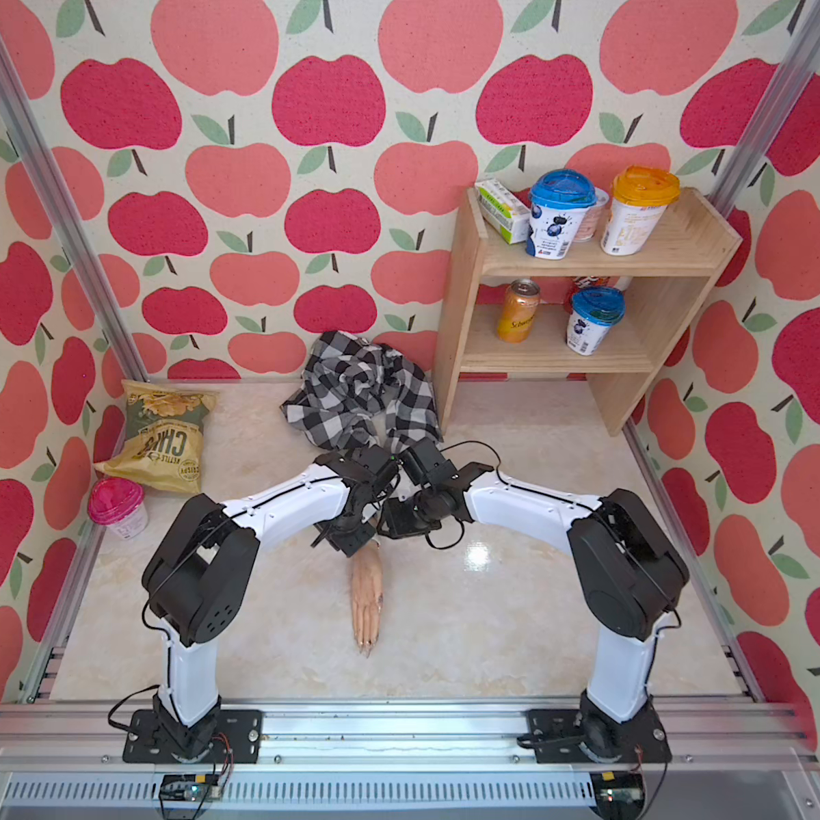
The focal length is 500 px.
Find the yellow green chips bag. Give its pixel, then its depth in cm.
(163, 425), 104.1 cm
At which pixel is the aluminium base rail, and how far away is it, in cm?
(326, 753), 76.1 cm
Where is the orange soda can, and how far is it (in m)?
(520, 301), 0.933 m
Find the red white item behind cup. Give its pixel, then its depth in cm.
(621, 282), 106.5 cm
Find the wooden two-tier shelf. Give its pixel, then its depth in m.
(682, 249), 0.829 m
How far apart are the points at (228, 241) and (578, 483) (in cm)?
87.7
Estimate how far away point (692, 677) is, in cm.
81.6
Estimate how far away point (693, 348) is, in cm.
100.6
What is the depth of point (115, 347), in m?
1.158
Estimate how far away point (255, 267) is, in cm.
103.6
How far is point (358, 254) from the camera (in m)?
1.026
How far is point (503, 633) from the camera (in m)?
0.857
